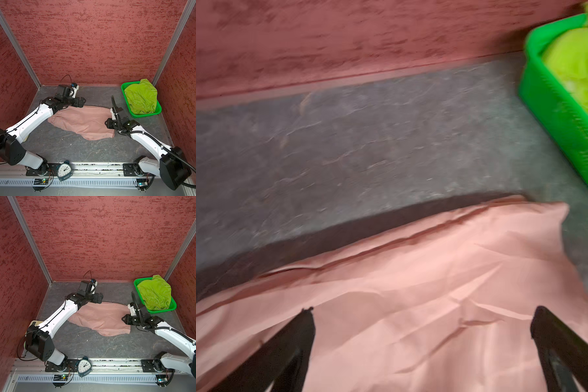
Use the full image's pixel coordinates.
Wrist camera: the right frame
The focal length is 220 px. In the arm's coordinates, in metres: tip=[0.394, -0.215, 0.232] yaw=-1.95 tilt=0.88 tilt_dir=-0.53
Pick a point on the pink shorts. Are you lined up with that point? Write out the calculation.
Pink shorts: pixel (418, 288)
Going straight down, the gripper lands at: (393, 304)
Error right in the picture ≈ 0.034 m
Error up in the picture ≈ 0.017 m
Picture right, in the arm's axes = (cos(yaw), sin(yaw)) = (cos(-1.95), sin(-1.95)) = (-0.370, -0.929)
Picture up, in the arm's axes = (-sin(yaw), cos(yaw)) = (0.929, -0.370)
Move = error right · picture right + error up · picture up = 0.034 · (-0.370, -0.929) + 0.017 · (0.929, -0.370) = (0.003, -0.038) m
Target = tip + move = (0.394, -0.215) + (0.003, -0.038) = (0.397, -0.253) m
Length of the move = √(0.003² + (-0.038)²) = 0.038 m
Lined up (within 0.02 m)? 0.038 ≥ 0.02, so no
